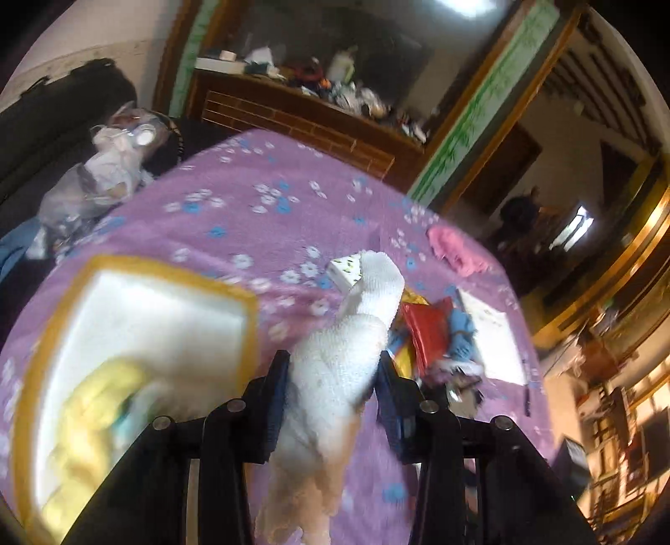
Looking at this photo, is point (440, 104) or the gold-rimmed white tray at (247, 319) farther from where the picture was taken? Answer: That's point (440, 104).
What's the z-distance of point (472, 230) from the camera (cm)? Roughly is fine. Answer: Point (472, 230) sits about 315 cm away.
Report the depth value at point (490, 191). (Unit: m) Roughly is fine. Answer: That's 3.75 m.
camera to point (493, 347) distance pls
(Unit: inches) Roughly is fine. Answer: 17 in.
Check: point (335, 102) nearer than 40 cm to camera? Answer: no
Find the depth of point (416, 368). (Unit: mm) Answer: That's 274 mm.
